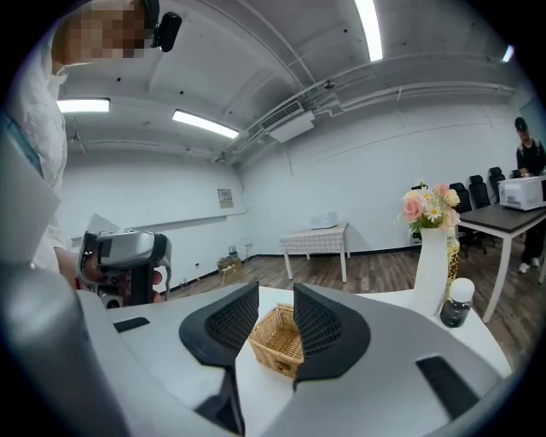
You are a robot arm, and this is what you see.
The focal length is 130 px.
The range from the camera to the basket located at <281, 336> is 11 in.
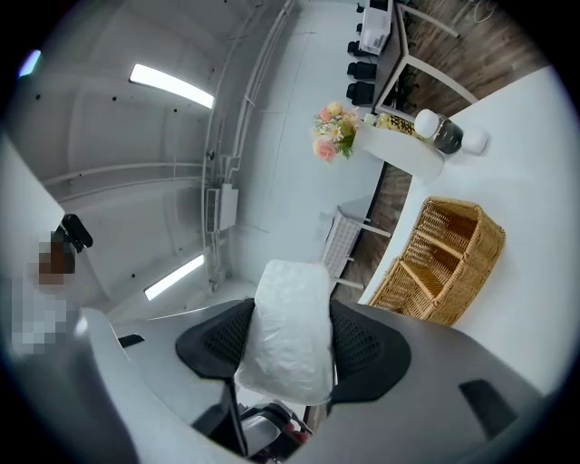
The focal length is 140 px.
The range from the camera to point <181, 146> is 69 in.
